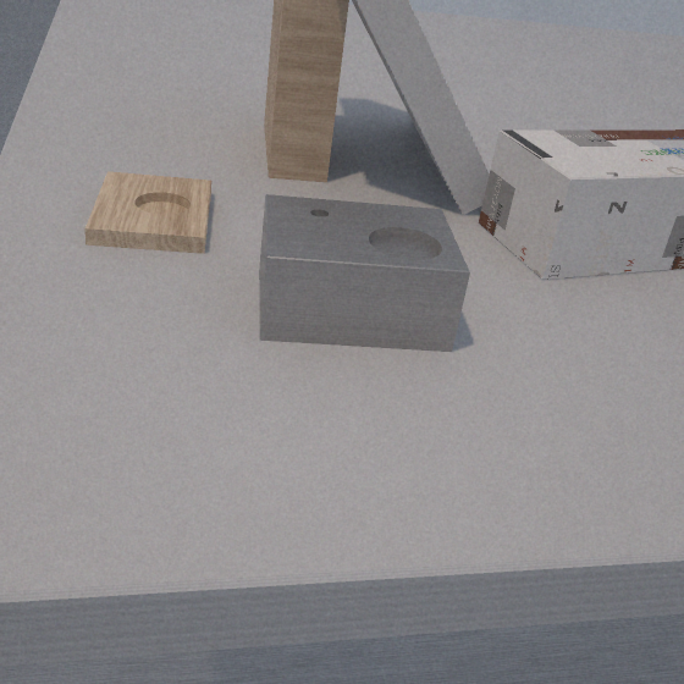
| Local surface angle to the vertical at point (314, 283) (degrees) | 0 |
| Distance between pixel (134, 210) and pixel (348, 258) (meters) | 0.13 |
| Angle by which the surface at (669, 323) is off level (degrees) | 0 |
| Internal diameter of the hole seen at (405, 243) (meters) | 0.03 |
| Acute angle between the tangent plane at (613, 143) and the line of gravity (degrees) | 90 |
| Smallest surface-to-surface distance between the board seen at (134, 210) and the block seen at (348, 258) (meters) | 0.03 |
